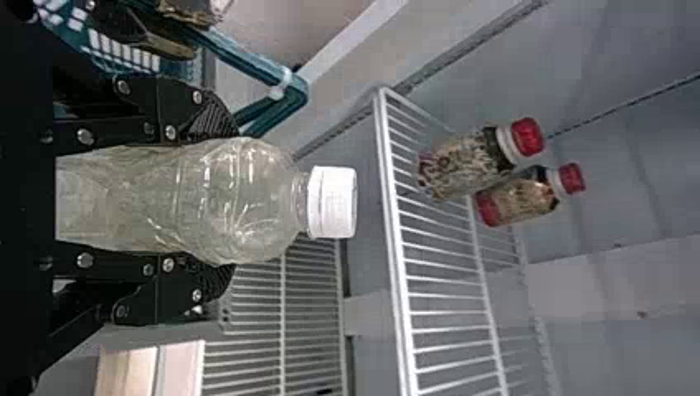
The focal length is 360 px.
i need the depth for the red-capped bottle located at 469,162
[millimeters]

365

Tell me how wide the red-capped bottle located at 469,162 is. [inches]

2.2

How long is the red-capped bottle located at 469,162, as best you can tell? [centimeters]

13.0

